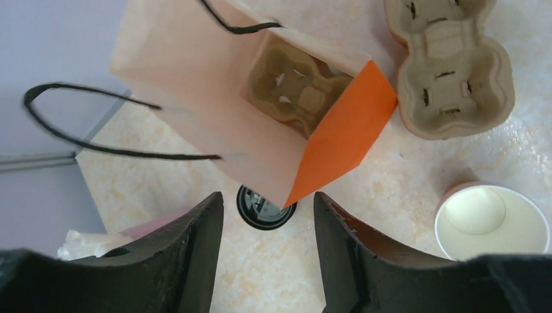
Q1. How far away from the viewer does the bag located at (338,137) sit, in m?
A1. 0.224 m

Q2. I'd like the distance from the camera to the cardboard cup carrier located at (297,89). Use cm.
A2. 45.2 cm

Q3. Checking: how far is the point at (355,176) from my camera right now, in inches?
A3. 17.0 in

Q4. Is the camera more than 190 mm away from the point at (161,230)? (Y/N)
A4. N

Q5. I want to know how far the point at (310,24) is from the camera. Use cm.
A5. 44.1 cm

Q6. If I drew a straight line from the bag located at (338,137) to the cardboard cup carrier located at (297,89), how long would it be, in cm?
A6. 24.8 cm

